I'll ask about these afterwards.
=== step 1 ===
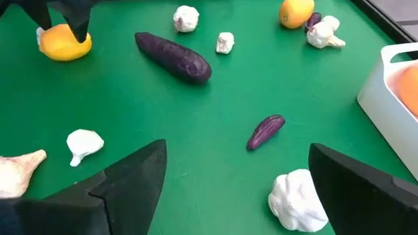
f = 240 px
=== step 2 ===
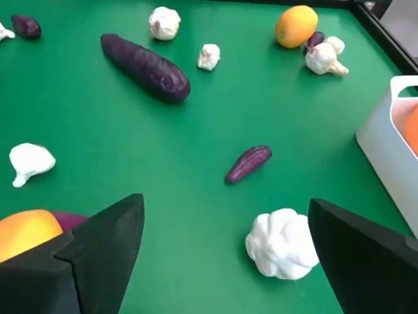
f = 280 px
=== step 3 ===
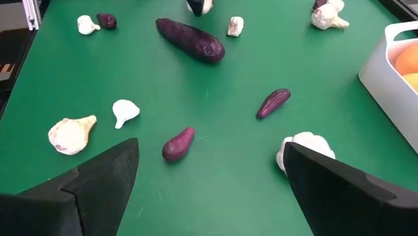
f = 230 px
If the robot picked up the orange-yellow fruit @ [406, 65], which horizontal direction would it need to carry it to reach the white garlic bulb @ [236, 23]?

Left.

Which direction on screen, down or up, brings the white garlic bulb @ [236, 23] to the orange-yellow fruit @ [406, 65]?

Down.

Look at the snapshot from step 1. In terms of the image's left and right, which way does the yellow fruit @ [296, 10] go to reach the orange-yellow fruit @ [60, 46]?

Left.

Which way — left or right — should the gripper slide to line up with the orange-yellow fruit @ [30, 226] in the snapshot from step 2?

Left.

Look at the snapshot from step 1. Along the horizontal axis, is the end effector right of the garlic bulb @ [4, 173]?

Yes.

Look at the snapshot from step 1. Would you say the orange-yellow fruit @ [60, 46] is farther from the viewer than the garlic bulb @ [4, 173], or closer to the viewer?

Farther.

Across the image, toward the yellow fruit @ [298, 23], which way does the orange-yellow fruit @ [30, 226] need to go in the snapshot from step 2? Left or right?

Right.

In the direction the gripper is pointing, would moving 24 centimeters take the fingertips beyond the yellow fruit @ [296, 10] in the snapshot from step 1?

No.

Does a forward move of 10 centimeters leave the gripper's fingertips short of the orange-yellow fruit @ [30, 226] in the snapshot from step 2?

No.

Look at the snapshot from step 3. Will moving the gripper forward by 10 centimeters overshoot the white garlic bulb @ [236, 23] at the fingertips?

No.

